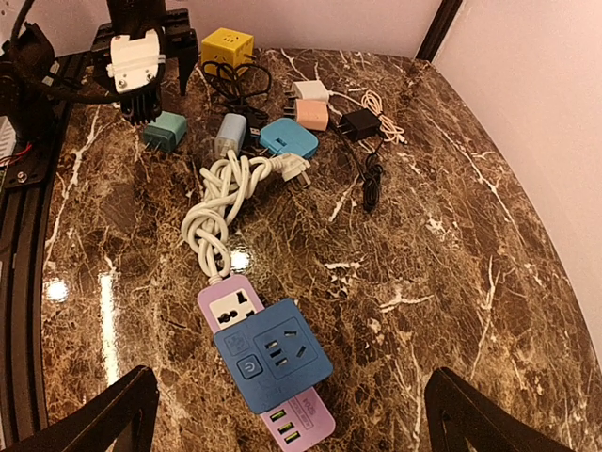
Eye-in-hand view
Query: Is the plug seen at (164, 134) right of the gripper or left of it?
Result: left
Query: Quick check: fingertips to the plug seen at (164, 134), along the approach axis, how far?
Result: about 299 mm
Query: Which way must you shift to be aligned with the blue square adapter seen at (275, 358): left or right?
Result: left
Query: Which way to the purple power strip from the tool tip, left or right?
Result: right
Query: How far is the yellow cube in front of your fingers, counting only the gripper's forward direction?
Result: about 414 mm
Query: What horizontal-and-vertical displacement aligns the gripper with the yellow cube?
Result: left: 99 mm / up: 145 mm
Query: In the robot's wrist image, does the tool tip move up or down to aim at the plug seen at (164, 134)?
Result: up
